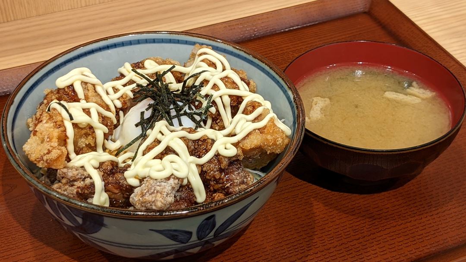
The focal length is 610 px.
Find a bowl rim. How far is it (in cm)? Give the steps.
Pixel: (161, 213)
Opposite edges: (9, 159), (303, 133)
Apparent size = sqrt((303 - 9)^2 + (159 - 133)^2) = 295 px
Actual size ≈ 14.1 cm
Depth = focal length * actual size / apparent size = 610 * 14.1 / 295 = 29.2 cm
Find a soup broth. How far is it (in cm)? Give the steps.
Pixel: (373, 108)
Opposite edges: (301, 97), (449, 121)
Apparent size = sqrt((449 - 301)^2 + (121 - 97)^2) = 150 px
Actual size ≈ 10.1 cm
Depth = focal length * actual size / apparent size = 610 * 10.1 / 150 = 41.1 cm
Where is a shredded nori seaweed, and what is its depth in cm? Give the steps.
Pixel: (168, 104)
Opposite edges: (116, 153), (211, 94)
Apparent size = sqrt((211 - 116)^2 + (153 - 94)^2) = 112 px
Actual size ≈ 6.5 cm
Depth = focal length * actual size / apparent size = 610 * 6.5 / 112 = 35.4 cm
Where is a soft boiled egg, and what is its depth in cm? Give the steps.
Pixel: (135, 118)
Opposite edges: (114, 132), (188, 110)
Apparent size = sqrt((188 - 114)^2 + (132 - 110)^2) = 77 px
Actual size ≈ 4.5 cm
Depth = focal length * actual size / apparent size = 610 * 4.5 / 77 = 35.6 cm
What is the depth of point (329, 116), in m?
0.401
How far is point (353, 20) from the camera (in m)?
0.516
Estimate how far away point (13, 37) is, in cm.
48.8
